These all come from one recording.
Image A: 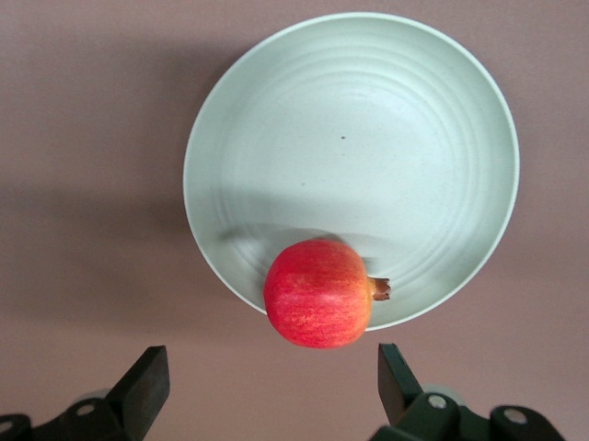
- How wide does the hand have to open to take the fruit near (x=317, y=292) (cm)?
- about 7.8 centimetres
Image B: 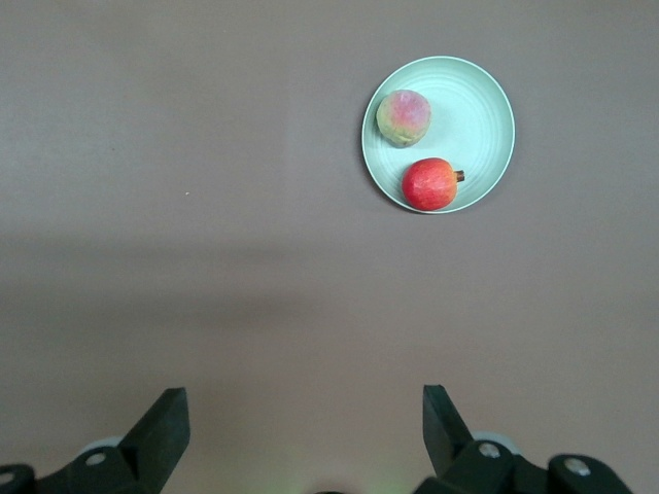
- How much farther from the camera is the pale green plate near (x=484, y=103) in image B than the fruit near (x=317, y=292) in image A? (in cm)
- 35.8 centimetres
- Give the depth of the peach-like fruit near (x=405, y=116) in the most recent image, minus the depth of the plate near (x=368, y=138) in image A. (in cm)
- 29.0 centimetres
